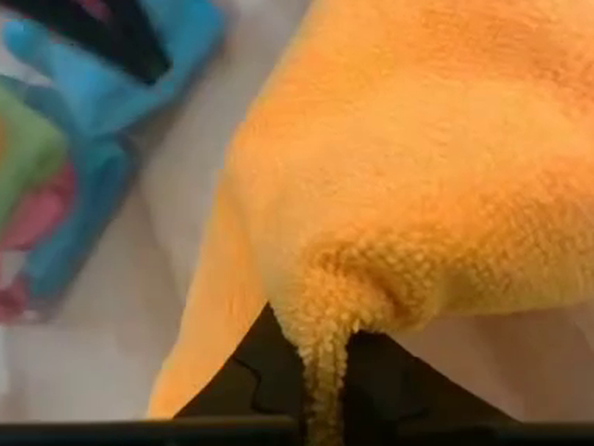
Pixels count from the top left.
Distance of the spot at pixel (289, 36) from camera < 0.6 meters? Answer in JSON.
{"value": true}
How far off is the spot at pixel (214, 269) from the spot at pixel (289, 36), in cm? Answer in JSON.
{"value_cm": 17.1}
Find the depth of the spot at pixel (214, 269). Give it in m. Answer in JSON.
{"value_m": 0.116}
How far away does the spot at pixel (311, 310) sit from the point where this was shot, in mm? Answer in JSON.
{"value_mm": 82}
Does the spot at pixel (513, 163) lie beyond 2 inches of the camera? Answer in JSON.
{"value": true}
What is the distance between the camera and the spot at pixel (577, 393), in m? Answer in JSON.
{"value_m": 0.152}
